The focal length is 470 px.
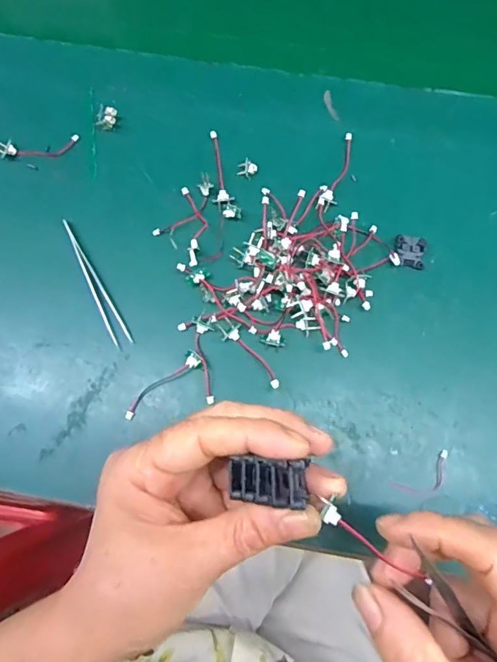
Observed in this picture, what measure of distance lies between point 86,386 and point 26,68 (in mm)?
273

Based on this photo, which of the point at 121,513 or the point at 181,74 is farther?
the point at 181,74

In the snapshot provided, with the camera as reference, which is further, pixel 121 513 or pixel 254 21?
pixel 254 21

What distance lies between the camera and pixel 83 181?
1.184 feet

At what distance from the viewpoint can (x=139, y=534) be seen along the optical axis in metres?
0.21

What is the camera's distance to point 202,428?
20.8 centimetres

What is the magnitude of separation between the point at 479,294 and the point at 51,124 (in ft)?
1.15

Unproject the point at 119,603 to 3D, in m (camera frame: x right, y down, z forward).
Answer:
(-0.053, 0.112, 0.206)

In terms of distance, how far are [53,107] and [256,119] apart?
6.47 inches

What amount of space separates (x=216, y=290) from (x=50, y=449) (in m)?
0.15

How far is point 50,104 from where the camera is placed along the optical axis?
37.6cm

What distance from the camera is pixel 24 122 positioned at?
1.223 feet

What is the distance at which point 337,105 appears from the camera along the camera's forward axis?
1.210ft

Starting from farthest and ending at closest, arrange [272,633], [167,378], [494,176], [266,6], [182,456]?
[266,6] → [272,633] → [494,176] → [167,378] → [182,456]

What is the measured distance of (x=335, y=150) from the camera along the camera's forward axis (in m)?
0.36

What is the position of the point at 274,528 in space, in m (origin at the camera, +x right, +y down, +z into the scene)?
(0.011, 0.083, 0.206)

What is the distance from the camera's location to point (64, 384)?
0.33m

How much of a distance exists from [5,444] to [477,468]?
303 mm

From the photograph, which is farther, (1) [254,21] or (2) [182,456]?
(1) [254,21]

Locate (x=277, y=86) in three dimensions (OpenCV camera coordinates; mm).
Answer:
(24, -200, 374)

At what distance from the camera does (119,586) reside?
0.21 m

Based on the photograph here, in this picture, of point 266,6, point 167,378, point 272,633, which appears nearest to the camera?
point 167,378

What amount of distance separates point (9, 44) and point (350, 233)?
33.4 centimetres
